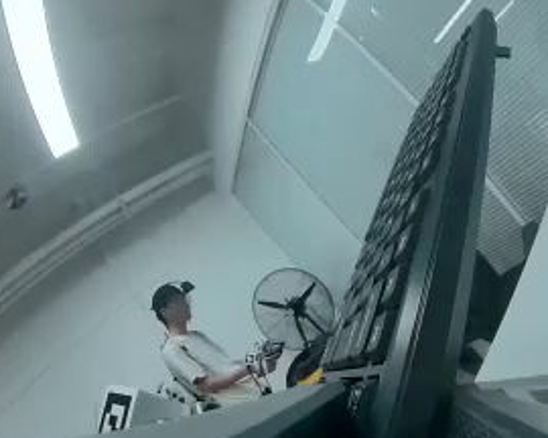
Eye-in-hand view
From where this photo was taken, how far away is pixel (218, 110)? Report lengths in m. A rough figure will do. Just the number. 2.0
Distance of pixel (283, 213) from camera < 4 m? Yes
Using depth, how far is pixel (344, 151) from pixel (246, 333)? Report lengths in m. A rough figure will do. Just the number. 1.8
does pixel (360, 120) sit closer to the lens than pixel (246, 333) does Yes
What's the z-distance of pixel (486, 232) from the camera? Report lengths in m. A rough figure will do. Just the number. 1.0
